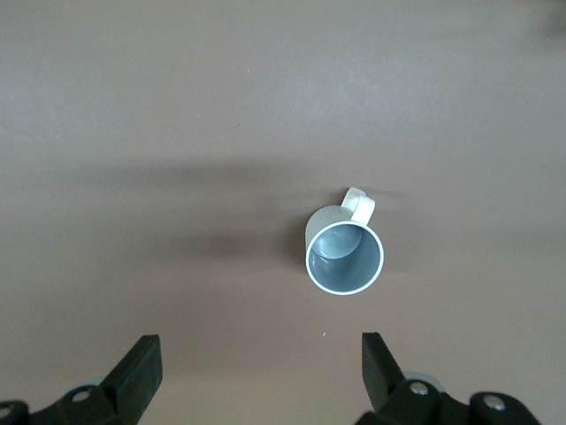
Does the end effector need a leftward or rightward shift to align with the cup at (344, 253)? Right!
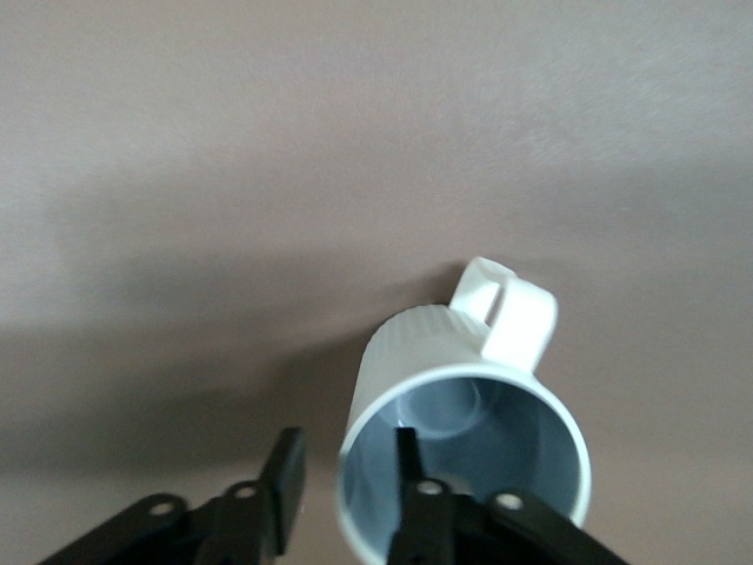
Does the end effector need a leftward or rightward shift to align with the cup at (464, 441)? Right!
